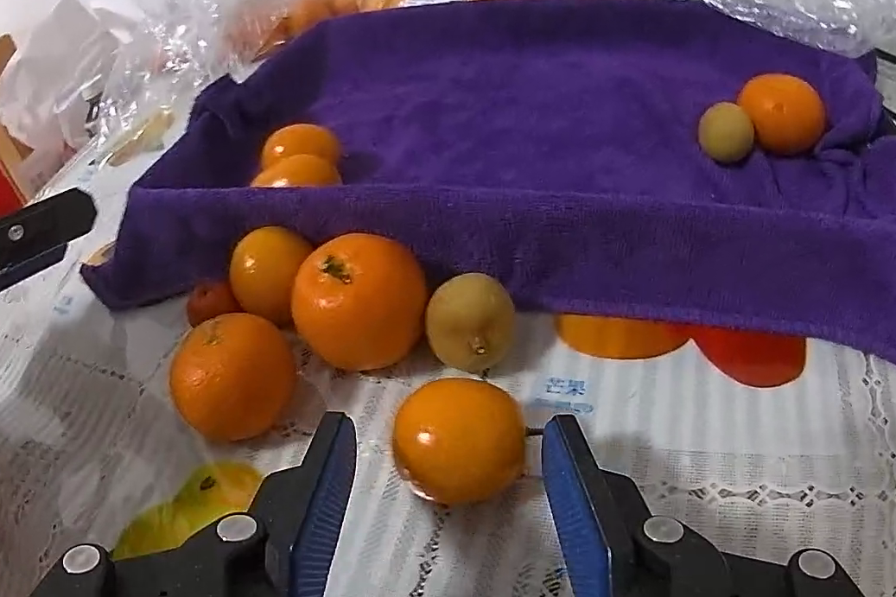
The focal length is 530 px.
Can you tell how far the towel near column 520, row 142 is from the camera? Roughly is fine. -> 23 cm
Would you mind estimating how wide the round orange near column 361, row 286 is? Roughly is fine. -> 4 cm
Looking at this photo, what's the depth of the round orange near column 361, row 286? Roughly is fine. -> 15 cm
